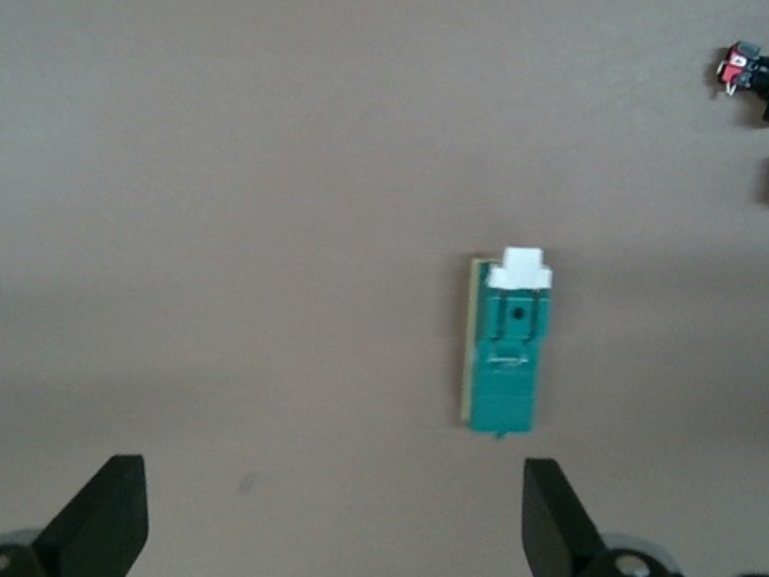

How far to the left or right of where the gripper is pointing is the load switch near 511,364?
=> Right by 103 mm.
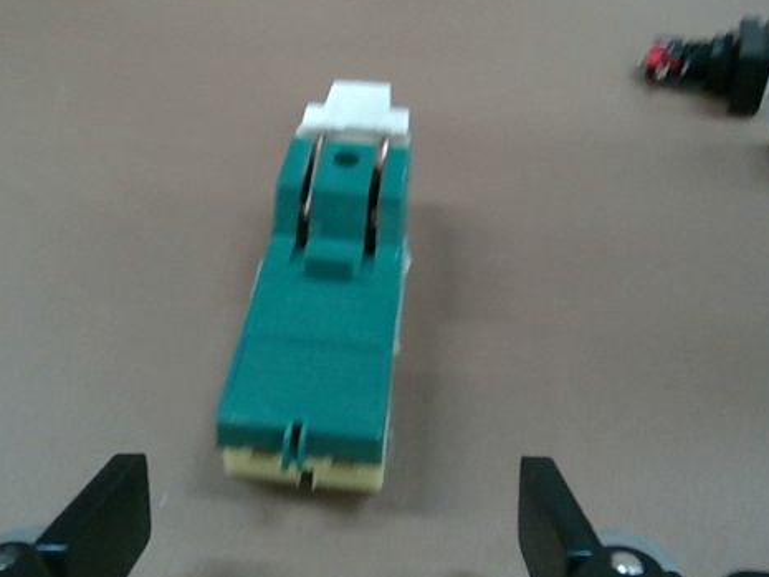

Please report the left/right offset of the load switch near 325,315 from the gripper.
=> Left by 4 mm.
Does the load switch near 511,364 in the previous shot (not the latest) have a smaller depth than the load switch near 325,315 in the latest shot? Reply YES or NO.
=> NO.
